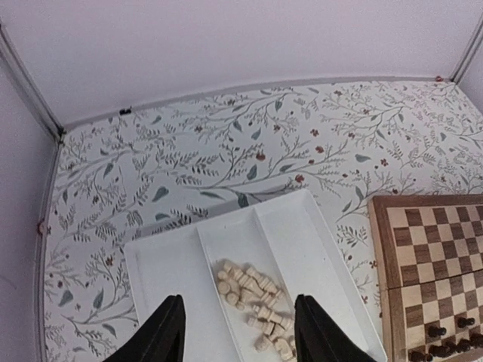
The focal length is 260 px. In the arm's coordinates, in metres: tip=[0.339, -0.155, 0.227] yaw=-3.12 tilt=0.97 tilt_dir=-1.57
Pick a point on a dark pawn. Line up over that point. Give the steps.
Dark pawn: pixel (435, 332)
Spot straight below the gripper: (233, 310)
Offset right in the picture ≈ 0.267 m
Offset up in the picture ≈ -0.066 m
Picture right, in the arm's axes = (cos(yaw), sin(yaw)) = (cos(-3.12), sin(-3.12)) = (-1.000, -0.022)
Picture up, in the arm's axes = (-sin(yaw), cos(yaw)) = (0.022, -1.000)
Move = offset right × picture right + offset up × picture up = 0.267 × (-1.000, -0.022) + (-0.066) × (0.022, -1.000) = (-0.268, 0.060) m
Goal = tip + move = (0.339, -0.155) + (-0.268, 0.060) = (0.071, -0.095) m
Distance to move = √((-0.268)² + 0.060²) = 0.275 m
Lined up before the move (within 0.02 m)? 0.275 ≥ 0.02, so no
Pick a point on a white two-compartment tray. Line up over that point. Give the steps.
White two-compartment tray: pixel (281, 235)
Spot straight below the gripper: (233, 310)
Offset right in the picture ≈ 0.065 m
Offset up in the picture ≈ 0.102 m
Picture right, in the arm's axes = (cos(yaw), sin(yaw)) = (cos(-3.12), sin(-3.12)) = (-1.000, -0.022)
Picture up, in the arm's axes = (-sin(yaw), cos(yaw)) = (0.022, -1.000)
Move = offset right × picture right + offset up × picture up = 0.065 × (-1.000, -0.022) + 0.102 × (0.022, -1.000) = (-0.063, -0.103) m
Goal = tip + move = (0.339, -0.155) + (-0.063, -0.103) = (0.276, -0.258) m
Distance to move = √((-0.063)² + (-0.103)²) = 0.121 m
Lined up before the move (within 0.02 m)? 0.121 ≥ 0.02, so no
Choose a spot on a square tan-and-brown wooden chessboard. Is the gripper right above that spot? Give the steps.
Square tan-and-brown wooden chessboard: pixel (428, 237)
Spot straight below the gripper: (233, 310)
Offset right in the picture ≈ 0.296 m
Offset up in the picture ≈ 0.076 m
Picture right, in the arm's axes = (cos(yaw), sin(yaw)) = (cos(-3.12), sin(-3.12)) = (-1.000, -0.022)
Picture up, in the arm's axes = (-sin(yaw), cos(yaw)) = (0.022, -1.000)
Move = offset right × picture right + offset up × picture up = 0.296 × (-1.000, -0.022) + 0.076 × (0.022, -1.000) = (-0.294, -0.083) m
Goal = tip + move = (0.339, -0.155) + (-0.294, -0.083) = (0.045, -0.238) m
Distance to move = √((-0.294)² + (-0.083)²) = 0.305 m
Lined up (within 0.02 m)? 0.305 ≥ 0.02, so no
